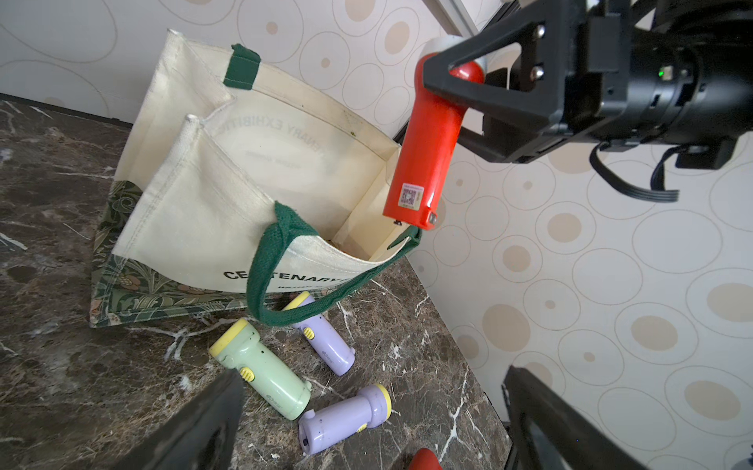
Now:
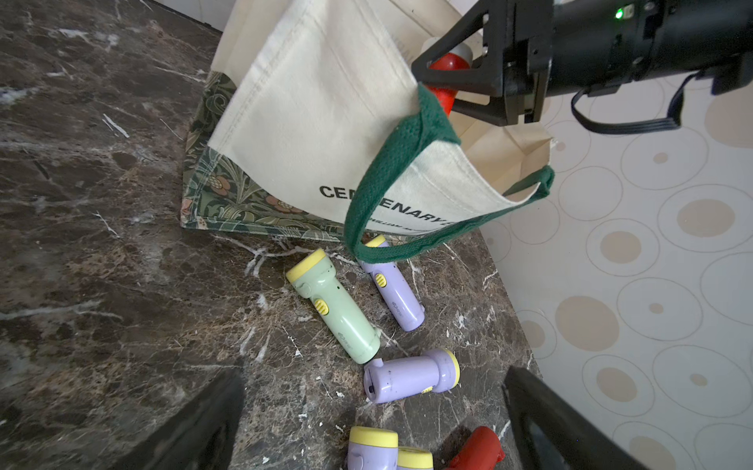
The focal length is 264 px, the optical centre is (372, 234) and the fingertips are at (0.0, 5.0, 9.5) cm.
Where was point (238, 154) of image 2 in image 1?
[143, 256]
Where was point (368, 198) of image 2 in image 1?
[257, 282]
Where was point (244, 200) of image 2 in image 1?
[157, 290]
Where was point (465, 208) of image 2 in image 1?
[346, 271]
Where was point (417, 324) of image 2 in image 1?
[348, 367]
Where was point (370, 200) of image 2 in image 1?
[260, 283]
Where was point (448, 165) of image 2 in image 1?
[315, 248]
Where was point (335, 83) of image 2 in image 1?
[215, 202]
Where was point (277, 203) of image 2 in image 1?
[189, 289]
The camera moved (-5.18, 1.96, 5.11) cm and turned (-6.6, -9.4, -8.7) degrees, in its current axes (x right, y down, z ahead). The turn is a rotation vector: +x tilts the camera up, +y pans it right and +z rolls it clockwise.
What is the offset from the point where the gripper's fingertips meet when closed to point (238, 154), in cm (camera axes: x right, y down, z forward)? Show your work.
In image 1: (143, 256)
Lens distortion: small, but non-square pixels can throw off triangulation
Depth by eye ≈ 19.6 cm
Right of the camera ≈ -10.0 cm
Down from the camera ≈ -5.6 cm
From the fingertips = (right, down, depth) − fingertips = (-10.0, -5.6, 19.6) − (0.0, 5.0, 9.5) = (-10.0, -10.6, 10.1) cm
Would the fingertips close on that exact spot? no
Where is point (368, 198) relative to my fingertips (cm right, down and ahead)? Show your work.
In image 1: (257, 282)
Lens distortion: small
Without the rotation = (257, 282) rotated by (6.6, 9.4, 8.7) degrees = (303, 236)
Parallax in x = 303 − 368 = -65 px
Pixels from centre = 303 − 372 = -69 px
Depth = (focal length × move right − pixels from centre × move ahead) ÷ parallax = (264 × (-5.18) − (-69) × 5.11) ÷ (-65) = (-1367.52 − (-352.59)) ÷ (-65) = -1014.93 ÷ (-65) = 15.6 cm
Right of the camera ≈ -0.3 cm
Down from the camera ≈ -2.0 cm
From the fingertips = (right, down, depth) − fingertips = (-0.3, -2.0, 15.6) − (0.0, 5.0, 9.5) = (-0.3, -7.0, 6.1) cm
Would the fingertips close on that exact spot? no
